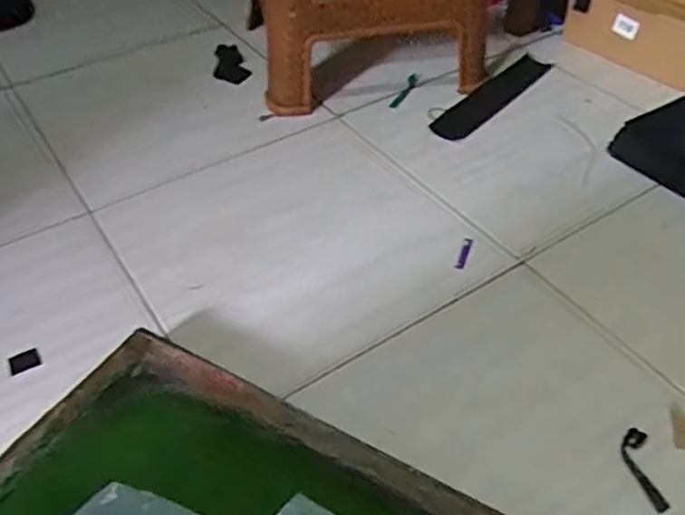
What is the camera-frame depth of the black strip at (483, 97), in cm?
105.8
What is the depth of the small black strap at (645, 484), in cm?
58.7
